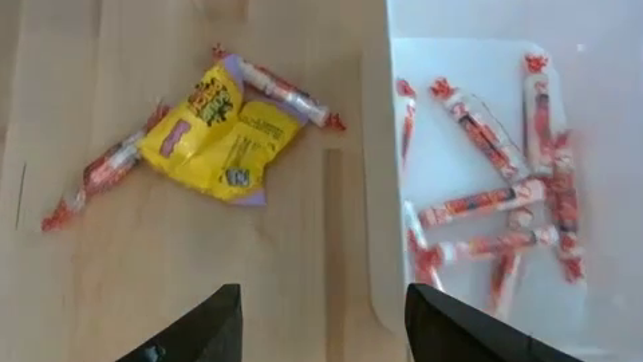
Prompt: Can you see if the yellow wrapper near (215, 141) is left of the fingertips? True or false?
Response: True.

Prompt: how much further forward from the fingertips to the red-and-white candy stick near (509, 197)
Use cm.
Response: 12.7 centimeters.

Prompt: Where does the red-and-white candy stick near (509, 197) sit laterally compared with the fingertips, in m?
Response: 0.103 meters right.

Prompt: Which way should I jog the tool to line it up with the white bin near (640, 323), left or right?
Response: Right.

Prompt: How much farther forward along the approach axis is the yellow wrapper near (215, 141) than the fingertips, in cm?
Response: 13.2 centimeters.

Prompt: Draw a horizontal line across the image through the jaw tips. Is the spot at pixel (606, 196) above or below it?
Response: Above.

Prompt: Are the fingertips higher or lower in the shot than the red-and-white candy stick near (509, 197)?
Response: Lower.

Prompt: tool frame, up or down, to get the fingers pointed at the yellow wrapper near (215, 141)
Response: Up.

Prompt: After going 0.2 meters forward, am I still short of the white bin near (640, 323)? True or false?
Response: False.

